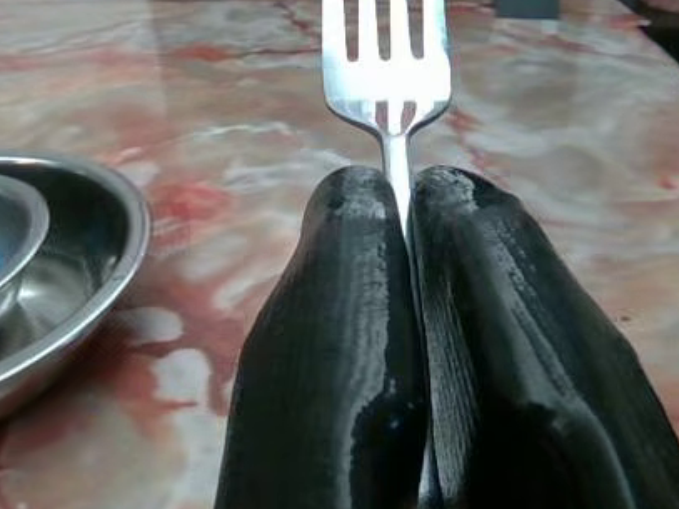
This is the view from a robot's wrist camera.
The depth at the fork at 389,84 is twelve centimetres.
The depth at pixel 272,141 is forty-three centimetres.
The depth at pixel 437,59 is twelve centimetres.
The depth at pixel 164,35 is sixty-six centimetres.
